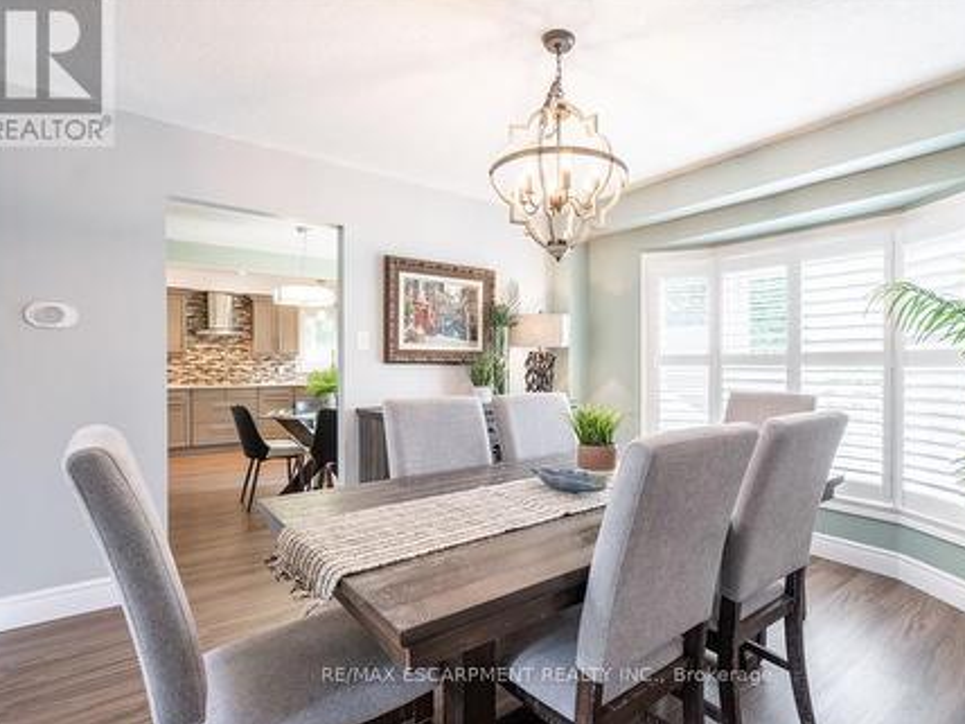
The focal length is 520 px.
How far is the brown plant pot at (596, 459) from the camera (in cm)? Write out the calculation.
Endpoints: (576, 458), (616, 458)
Real size ~ 15.8 cm
Apparent size = 616 - 576 = 40 px
Depth = focal length * real size / apparent size = 520 * 15.8 / 40 = 205.4 cm
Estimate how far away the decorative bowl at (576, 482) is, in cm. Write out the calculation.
Endpoints: (537, 476), (606, 484)
Real size ~ 24.9 cm
Apparent size = sqrt((606 - 537)**2 + (484 - 476)**2) = 69 px
Depth = focal length * real size / apparent size = 520 * 24.9 / 69 = 187.7 cm
